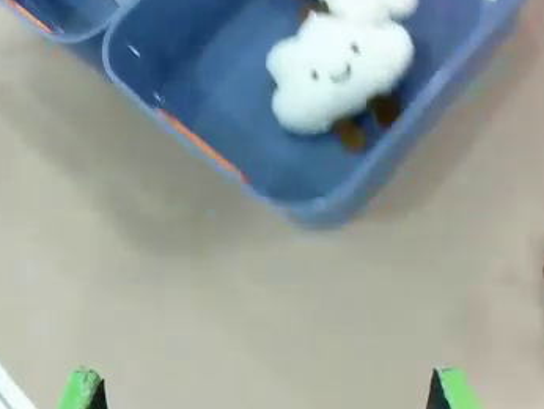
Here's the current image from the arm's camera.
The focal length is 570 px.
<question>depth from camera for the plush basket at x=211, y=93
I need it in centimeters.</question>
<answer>roughly 43.6 centimetres</answer>
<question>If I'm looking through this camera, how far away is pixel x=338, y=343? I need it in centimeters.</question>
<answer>roughly 37.9 centimetres</answer>
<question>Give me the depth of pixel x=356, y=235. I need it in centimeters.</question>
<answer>roughly 39.7 centimetres</answer>
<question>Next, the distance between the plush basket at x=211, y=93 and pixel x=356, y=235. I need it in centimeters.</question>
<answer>roughly 15.5 centimetres</answer>
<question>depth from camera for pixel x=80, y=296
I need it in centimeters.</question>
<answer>roughly 42.3 centimetres</answer>
